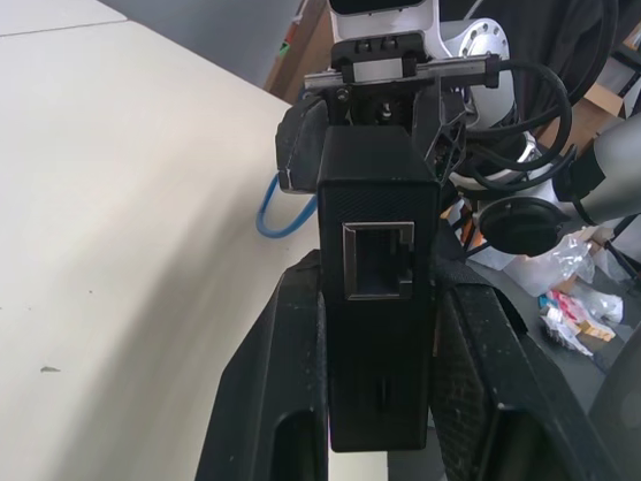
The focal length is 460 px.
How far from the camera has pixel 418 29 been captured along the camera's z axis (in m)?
0.18

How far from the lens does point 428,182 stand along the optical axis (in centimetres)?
7.5

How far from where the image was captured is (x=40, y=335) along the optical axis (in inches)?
7.83

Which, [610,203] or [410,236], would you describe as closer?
[410,236]

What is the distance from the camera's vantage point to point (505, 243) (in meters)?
0.34

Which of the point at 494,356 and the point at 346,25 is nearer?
the point at 494,356

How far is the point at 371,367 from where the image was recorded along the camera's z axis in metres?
0.08

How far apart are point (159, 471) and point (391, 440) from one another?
132 mm

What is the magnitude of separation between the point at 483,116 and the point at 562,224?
110 millimetres

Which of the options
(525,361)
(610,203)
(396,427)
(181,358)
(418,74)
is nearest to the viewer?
(525,361)

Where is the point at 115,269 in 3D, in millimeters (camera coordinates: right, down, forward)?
(-110, 16, 247)

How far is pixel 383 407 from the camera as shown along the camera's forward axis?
0.275 feet

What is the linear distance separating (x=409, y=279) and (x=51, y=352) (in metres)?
0.18

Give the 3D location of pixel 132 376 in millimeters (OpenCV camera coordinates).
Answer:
(-84, 61, 206)

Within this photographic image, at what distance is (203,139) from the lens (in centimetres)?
41.8

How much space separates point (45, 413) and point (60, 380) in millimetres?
15

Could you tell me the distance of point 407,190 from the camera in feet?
0.24

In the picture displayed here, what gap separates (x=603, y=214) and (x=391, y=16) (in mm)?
244

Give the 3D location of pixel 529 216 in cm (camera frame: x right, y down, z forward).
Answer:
(15.5, -1.7, 32.7)

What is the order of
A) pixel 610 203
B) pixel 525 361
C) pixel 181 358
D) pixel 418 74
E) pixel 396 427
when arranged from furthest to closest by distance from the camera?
pixel 610 203 > pixel 181 358 > pixel 418 74 > pixel 396 427 > pixel 525 361

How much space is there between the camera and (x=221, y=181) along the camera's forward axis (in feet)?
1.23

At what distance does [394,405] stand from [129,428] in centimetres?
14.6

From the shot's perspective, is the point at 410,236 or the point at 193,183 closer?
the point at 410,236
